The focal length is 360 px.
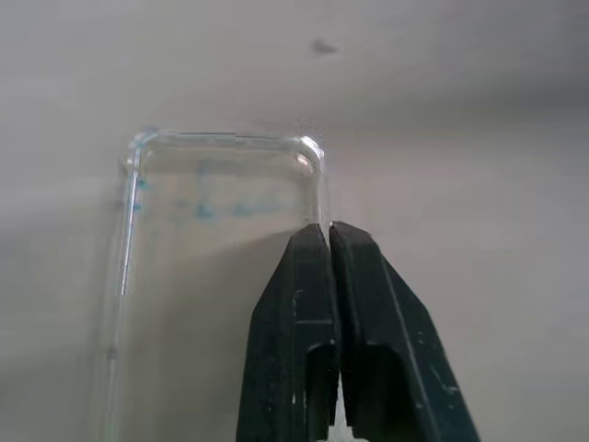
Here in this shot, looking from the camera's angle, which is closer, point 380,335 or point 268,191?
point 380,335

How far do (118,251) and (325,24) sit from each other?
0.11 metres

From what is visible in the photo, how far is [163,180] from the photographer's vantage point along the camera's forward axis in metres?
0.11

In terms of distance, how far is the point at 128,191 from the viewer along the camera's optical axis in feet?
0.35

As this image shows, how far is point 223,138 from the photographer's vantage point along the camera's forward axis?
11.7 cm

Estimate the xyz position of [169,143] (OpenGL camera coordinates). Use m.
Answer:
(-0.039, 0.025, -0.114)

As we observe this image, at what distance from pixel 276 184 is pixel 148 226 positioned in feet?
0.13

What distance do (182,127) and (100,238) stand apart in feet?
0.14

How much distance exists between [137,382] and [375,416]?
0.205 feet

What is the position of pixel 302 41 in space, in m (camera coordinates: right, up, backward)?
(0.003, 0.068, -0.136)

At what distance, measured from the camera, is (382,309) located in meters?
0.06

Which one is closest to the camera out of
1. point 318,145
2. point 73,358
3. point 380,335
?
point 380,335

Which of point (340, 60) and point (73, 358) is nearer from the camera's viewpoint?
point (73, 358)

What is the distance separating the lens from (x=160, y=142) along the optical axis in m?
0.11

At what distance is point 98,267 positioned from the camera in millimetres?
100

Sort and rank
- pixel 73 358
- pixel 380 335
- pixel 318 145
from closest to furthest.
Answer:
pixel 380 335
pixel 73 358
pixel 318 145

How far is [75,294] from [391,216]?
9.5 centimetres

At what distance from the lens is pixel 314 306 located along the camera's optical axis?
64 mm

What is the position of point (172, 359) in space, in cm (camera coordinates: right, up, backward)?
(-3.2, -3.6, -9.5)

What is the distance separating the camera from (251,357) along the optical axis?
0.06 meters

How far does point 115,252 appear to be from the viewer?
0.336ft

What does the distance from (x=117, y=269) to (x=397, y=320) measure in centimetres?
7.8
